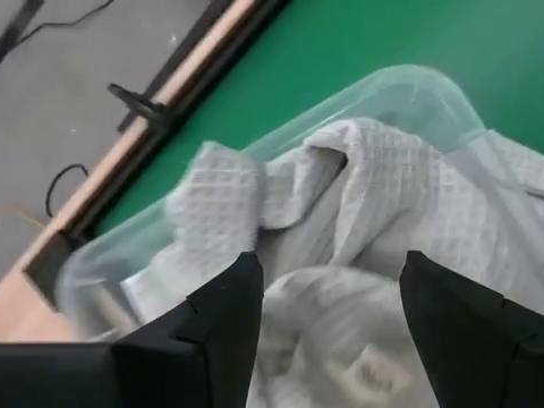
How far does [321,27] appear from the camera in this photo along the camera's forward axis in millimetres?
353

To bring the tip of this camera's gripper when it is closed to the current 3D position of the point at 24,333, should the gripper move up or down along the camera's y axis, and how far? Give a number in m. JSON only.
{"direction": "down", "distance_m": 0.127}

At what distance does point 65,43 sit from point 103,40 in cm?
18.9

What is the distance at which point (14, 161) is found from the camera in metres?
1.635

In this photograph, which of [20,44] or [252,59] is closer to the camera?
[252,59]

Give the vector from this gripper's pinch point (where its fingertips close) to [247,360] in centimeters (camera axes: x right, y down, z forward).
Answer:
(-2.3, 1.7, -2.2)

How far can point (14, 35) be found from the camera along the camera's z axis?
5.385 ft

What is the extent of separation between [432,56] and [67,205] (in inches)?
15.74

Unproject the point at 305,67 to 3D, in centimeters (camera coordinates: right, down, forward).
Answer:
(3.3, -13.3, 35.6)

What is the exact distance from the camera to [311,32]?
35.6cm

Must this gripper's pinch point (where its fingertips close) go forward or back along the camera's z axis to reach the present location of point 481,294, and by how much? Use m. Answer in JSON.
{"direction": "back", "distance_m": 0.035}

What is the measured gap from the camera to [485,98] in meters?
0.310

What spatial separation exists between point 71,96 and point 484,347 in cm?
178.3

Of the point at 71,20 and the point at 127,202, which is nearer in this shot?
the point at 127,202

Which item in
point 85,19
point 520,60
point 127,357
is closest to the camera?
point 127,357

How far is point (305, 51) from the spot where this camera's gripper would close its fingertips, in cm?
30.0

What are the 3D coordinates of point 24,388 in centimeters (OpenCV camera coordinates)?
(-2.5, 1.9, 3.8)

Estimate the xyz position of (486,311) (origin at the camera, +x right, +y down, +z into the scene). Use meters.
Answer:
(0.040, 0.020, 0.066)

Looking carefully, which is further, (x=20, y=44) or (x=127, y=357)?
(x=20, y=44)

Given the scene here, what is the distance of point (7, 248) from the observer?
5.337 ft

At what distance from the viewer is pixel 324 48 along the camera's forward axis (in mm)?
351

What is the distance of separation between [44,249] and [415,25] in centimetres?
44.2

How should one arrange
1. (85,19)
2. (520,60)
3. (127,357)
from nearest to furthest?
(127,357) < (520,60) < (85,19)

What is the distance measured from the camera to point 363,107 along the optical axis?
20.4cm

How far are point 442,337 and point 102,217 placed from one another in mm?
398

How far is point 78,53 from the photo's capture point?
154.7cm

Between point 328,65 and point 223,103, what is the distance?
0.364 ft
